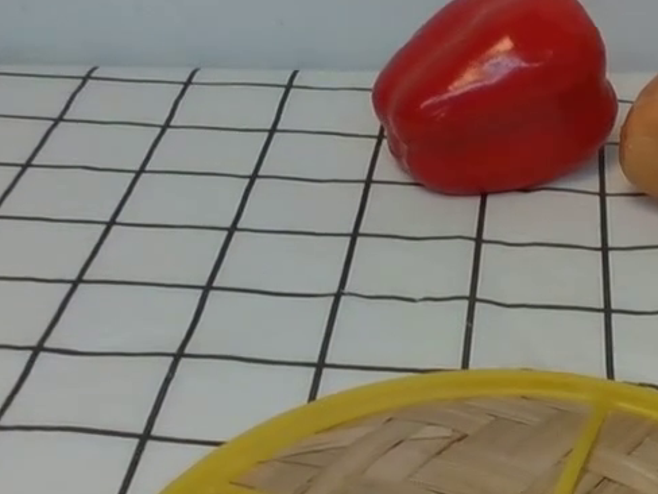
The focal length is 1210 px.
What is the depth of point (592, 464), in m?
0.34
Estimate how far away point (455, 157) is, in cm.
46.8
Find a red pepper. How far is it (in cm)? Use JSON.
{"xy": [492, 84], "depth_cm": 45.2}
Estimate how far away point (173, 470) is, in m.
0.36
